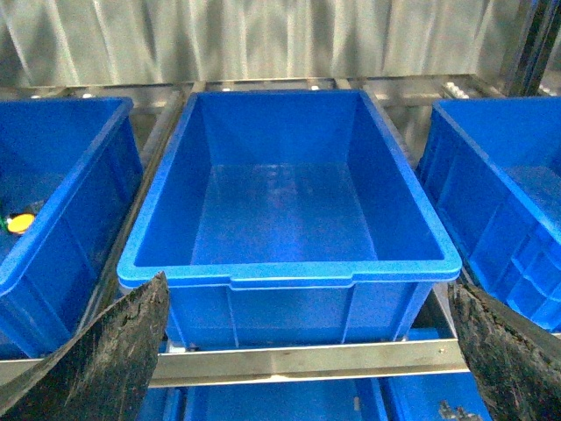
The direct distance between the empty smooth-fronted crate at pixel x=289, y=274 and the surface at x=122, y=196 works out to 19 inches.
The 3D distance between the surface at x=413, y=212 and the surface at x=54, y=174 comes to 30 inches.
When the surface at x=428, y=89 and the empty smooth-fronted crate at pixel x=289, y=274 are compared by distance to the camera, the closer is the empty smooth-fronted crate at pixel x=289, y=274.
